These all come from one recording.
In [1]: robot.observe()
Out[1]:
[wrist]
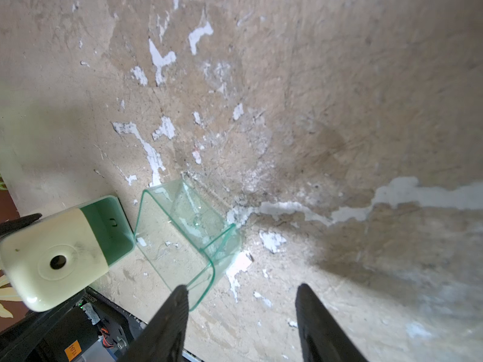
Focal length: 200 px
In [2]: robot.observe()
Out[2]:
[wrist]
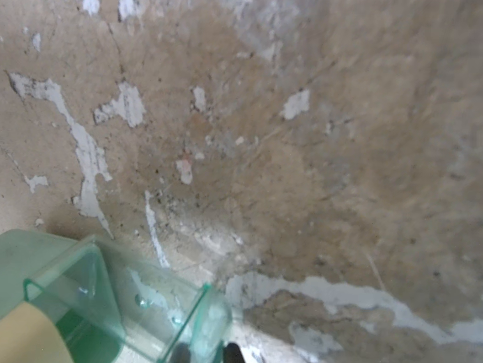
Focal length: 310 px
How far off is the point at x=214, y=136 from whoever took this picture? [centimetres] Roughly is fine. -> 9 cm
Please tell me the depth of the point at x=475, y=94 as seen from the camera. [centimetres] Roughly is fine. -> 7 cm
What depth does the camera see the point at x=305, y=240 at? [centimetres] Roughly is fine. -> 9 cm
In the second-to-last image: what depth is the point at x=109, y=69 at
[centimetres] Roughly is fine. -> 14 cm
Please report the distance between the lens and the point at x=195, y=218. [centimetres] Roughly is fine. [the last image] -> 10 cm
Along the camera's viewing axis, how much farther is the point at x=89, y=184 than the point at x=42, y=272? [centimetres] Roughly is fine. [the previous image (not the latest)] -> 8 cm
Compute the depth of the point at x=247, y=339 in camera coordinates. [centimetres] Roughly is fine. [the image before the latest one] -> 16 cm
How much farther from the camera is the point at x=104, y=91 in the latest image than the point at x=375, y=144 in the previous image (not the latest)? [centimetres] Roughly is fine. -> 2 cm
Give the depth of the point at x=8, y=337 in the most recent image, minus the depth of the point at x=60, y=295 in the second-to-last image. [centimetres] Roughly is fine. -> -6 cm
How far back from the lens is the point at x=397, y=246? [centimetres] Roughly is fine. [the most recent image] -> 8 cm
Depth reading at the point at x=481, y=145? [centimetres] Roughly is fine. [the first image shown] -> 6 cm
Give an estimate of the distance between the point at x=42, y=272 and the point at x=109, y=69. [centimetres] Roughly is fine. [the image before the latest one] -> 14 cm
